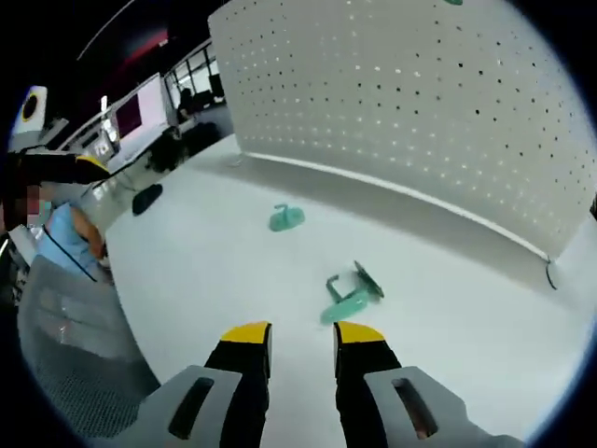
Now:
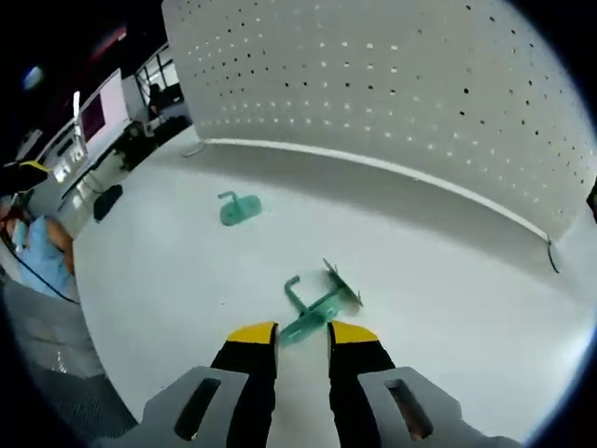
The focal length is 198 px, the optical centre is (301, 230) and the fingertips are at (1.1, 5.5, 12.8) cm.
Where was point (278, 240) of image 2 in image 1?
[319, 245]
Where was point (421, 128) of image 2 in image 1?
[435, 160]
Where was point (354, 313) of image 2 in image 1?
[377, 304]
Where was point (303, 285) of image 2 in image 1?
[341, 281]
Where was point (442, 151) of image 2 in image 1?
[452, 180]
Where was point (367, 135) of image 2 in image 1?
[392, 165]
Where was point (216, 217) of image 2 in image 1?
[264, 223]
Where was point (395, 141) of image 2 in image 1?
[414, 171]
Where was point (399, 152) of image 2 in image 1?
[418, 180]
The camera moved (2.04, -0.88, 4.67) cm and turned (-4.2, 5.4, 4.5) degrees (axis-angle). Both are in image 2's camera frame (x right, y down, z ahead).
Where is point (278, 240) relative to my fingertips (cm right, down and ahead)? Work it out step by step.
Same point in image 1: (319, 245)
Lens distortion: small
With the camera's turn undone = (319, 245) rotated by (4.2, -5.4, -4.5) degrees = (301, 230)
Disparity in x = 301 - 278 = 23 px
Pixels from centre = 301 - 301 = 0 px
Depth = (focal length * move right - pixels from centre * move ahead) / disparity = (198 * 2.04 - 0 * 4.67) / 23 = (403.92 - 0) / 23 = 403.92 / 23 = 17.6 cm
Right of the camera = (x - centre x) * depth / focal length = (278 - 301) * 17.6 / 198 = -2.0 cm
Down from the camera = (y - centre y) * depth / focal length = (240 - 230) * 17.6 / 198 = 0.9 cm
From the fingertips = (right, down, depth) - fingertips = (-2.0, 0.9, 17.6) - (1.1, 5.5, 12.8) = (-3.1, -4.6, 4.8) cm
Would the fingertips close on that exact spot? no
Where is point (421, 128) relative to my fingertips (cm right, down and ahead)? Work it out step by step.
Same point in image 1: (435, 160)
Lens distortion: too large to triangulate
Depth by eye ≈ 16.5 cm
Right of the camera ≈ 13.0 cm
Down from the camera ≈ -11.1 cm
From the fingertips = (right, down, depth) - fingertips = (13.0, -11.1, 16.5) - (1.1, 5.5, 12.8) = (11.9, -16.6, 3.7) cm
Would the fingertips close on that exact spot? no
